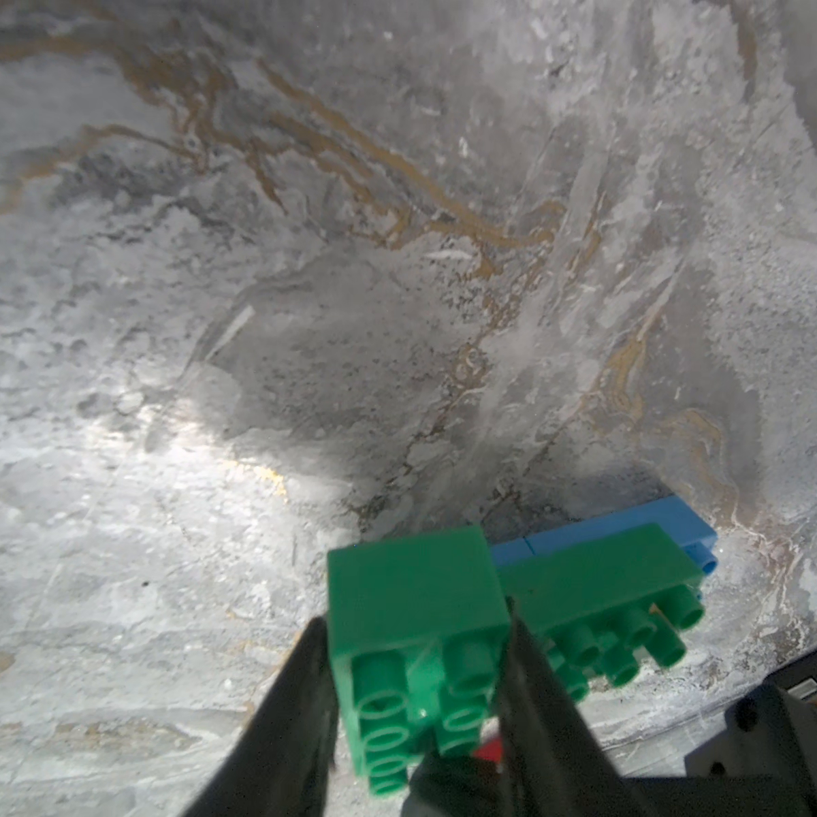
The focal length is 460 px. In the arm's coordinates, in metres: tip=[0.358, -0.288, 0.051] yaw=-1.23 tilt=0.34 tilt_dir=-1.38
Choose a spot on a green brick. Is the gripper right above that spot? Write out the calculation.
Green brick: at (417, 621)
Where the gripper would land: (419, 645)
Gap right in the image ≈ -0.002 m
Gap up in the image ≈ 0.012 m
Image right, in the arm's axes = (cos(yaw), sin(yaw)) = (cos(-1.23), sin(-1.23)) = (0.334, -0.942)
Image up, in the arm's axes = (-sin(yaw), cos(yaw)) = (0.942, 0.334)
Move = gap right × image right + gap up × image up = -0.002 × (0.334, -0.942) + 0.012 × (0.942, 0.334) = (0.011, 0.006) m
Goal = tip + move = (0.358, -0.288) + (0.011, 0.006) = (0.369, -0.282) m
Distance to move = √(0.011² + 0.006²) = 0.013 m
Lined up (within 0.02 m)? 0.013 < 0.02, so yes
